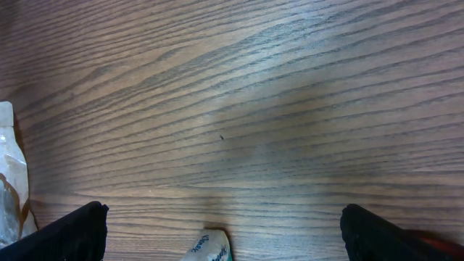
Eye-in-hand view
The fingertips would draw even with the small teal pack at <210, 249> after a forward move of 62mm.
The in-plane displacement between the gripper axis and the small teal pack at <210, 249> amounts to 16mm left and 98mm down.
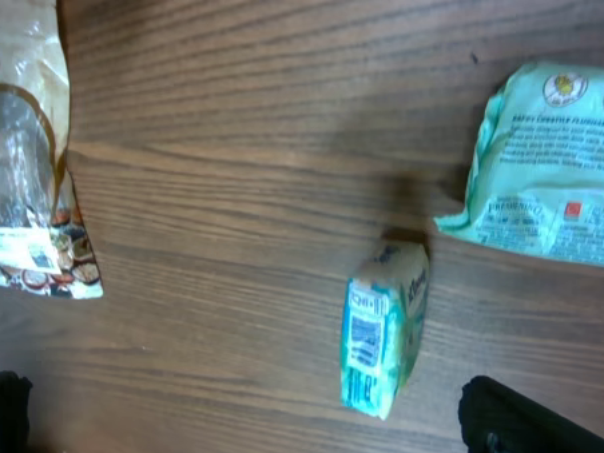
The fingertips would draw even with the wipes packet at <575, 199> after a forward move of 82mm.
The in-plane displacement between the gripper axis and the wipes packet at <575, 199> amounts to 119mm right and 17mm up.
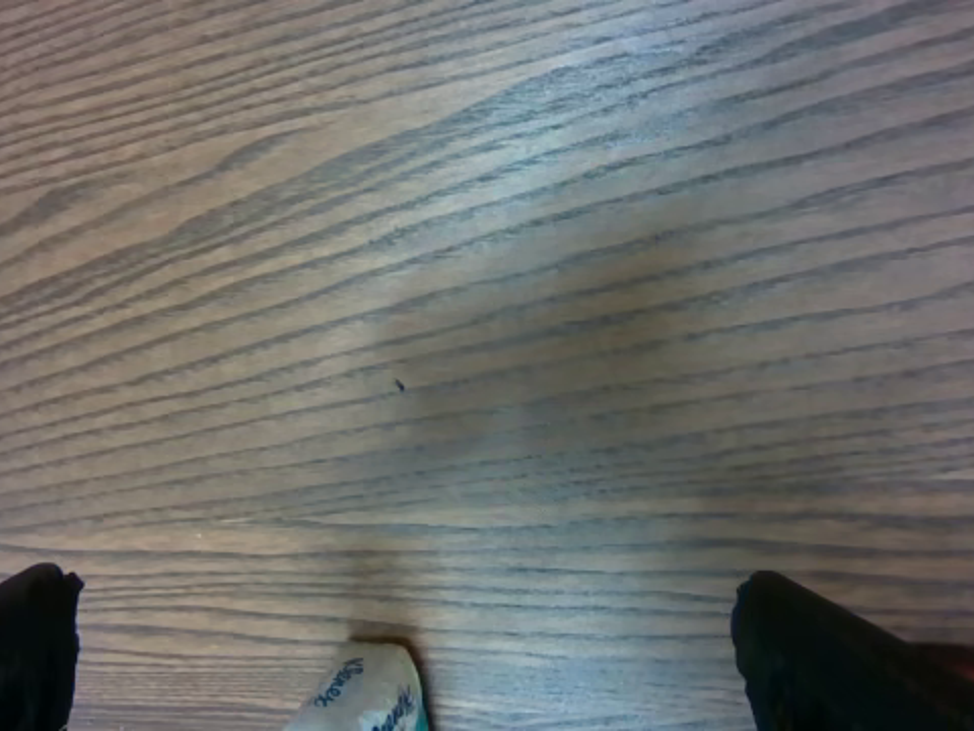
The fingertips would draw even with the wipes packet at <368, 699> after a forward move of 62mm.
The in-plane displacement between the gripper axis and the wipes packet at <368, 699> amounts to 16mm left and 98mm down.
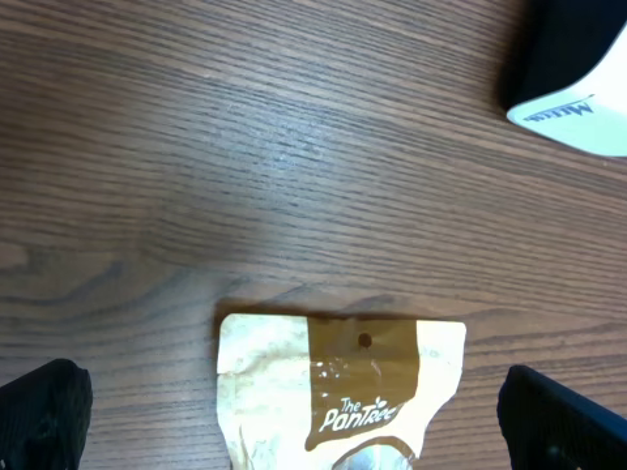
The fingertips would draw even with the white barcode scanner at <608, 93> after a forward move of 115mm.
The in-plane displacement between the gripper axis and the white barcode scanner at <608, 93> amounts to 135mm right and 48mm up.
